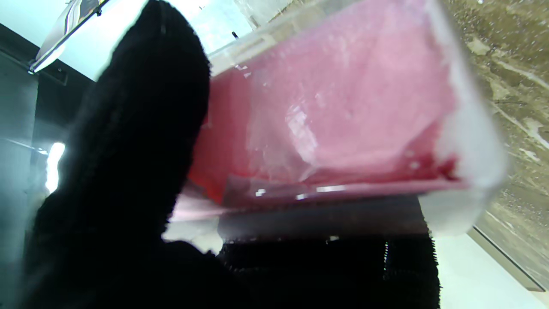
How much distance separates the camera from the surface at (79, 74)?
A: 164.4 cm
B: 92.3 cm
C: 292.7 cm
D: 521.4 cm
C: 292.7 cm
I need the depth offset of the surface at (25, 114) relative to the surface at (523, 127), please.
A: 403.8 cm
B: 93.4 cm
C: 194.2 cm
C: 194.2 cm
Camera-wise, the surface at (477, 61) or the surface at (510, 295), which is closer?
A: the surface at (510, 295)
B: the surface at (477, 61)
B: the surface at (477, 61)
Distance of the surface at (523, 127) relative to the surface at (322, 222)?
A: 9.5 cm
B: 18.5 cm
B: 18.5 cm
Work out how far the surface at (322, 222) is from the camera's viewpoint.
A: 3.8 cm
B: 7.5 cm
B: 7.5 cm
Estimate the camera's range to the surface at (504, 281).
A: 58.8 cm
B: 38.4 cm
B: 38.4 cm
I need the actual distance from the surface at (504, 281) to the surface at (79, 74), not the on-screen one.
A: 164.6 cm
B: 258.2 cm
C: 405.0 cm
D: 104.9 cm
C: 405.0 cm
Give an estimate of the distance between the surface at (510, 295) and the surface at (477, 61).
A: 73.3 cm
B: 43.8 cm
B: 43.8 cm
